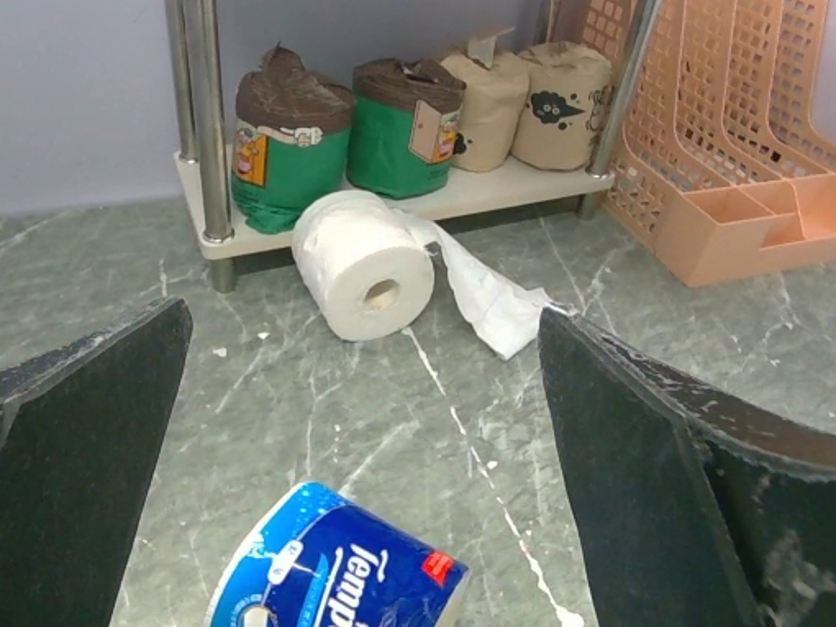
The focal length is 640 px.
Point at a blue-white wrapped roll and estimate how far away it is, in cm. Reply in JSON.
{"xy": [348, 570], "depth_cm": 33.5}
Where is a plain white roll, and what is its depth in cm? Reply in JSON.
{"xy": [364, 283], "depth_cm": 57.1}
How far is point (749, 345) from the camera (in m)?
0.65
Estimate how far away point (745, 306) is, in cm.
70.6
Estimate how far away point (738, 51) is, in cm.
90.5
